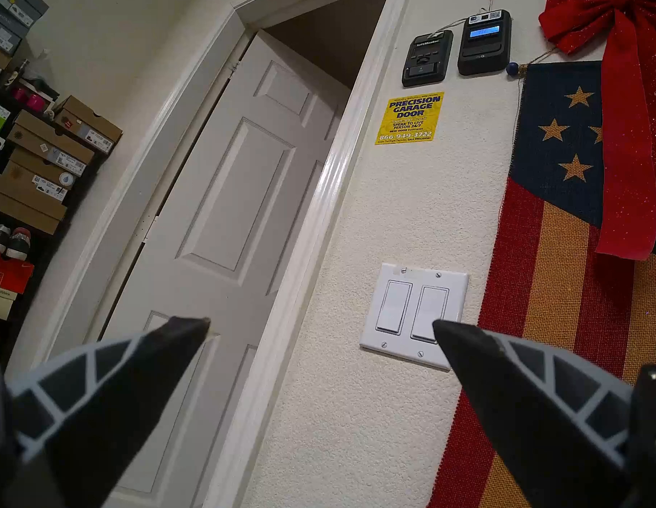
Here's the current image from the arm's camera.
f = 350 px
Between the wall switch at pixel x=412, y=314 and point x=183, y=475, the one closer to the camera is the wall switch at pixel x=412, y=314.
Point x=173, y=44 appears at a camera distance of 150.3cm.
Point x=153, y=52 and point x=203, y=275 differ in depth, and the closer of them is point x=203, y=275.
Going straight from point x=203, y=275 to the wall switch at pixel x=412, y=314 covers 93.3cm.
From the look of it, point x=490, y=478 is 30.9cm from the camera.
Point x=279, y=147 appears at a camera distance of 137.7cm.
Point x=471, y=252 appears at a camera distance of 42.2cm.
